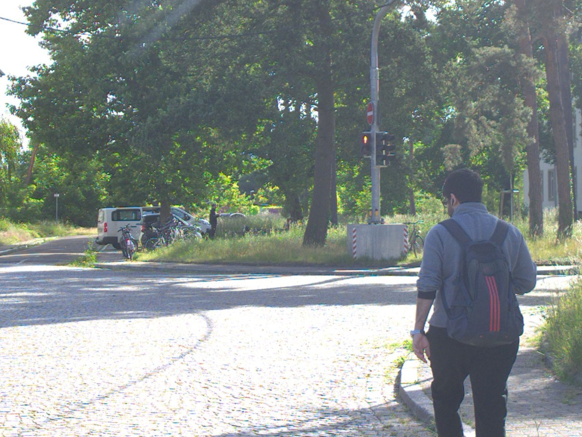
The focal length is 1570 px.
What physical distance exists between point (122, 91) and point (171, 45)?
248 centimetres

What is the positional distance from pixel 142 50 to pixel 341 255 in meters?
18.9

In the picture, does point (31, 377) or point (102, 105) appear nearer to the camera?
point (31, 377)

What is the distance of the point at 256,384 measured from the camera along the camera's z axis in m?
14.2

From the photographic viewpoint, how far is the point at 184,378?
14.4 m

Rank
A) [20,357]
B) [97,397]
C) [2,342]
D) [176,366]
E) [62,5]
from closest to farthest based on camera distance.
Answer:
1. [97,397]
2. [176,366]
3. [20,357]
4. [2,342]
5. [62,5]

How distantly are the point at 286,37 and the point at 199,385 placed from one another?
105ft

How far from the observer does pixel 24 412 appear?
469 inches

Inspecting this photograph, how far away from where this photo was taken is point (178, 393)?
13.3 metres

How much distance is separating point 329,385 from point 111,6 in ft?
157

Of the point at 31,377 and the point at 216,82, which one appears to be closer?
the point at 31,377

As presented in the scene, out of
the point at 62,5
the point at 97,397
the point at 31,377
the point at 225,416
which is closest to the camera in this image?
the point at 225,416

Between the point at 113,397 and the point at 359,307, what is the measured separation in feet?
39.6

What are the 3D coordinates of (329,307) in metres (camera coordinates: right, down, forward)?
(0.60, 1.38, 24.43)

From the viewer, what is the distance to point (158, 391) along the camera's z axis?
43.6 ft

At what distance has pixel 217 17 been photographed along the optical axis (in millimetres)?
45320

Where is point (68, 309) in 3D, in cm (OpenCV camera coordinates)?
(-347, 141, 2428)

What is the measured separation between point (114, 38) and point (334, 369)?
150 feet

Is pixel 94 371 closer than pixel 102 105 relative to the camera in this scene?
Yes

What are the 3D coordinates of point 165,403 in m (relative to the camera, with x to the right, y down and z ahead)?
(-1.00, 1.47, 12.51)

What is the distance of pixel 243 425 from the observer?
451 inches

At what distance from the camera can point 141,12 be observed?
204 feet

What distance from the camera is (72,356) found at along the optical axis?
644 inches
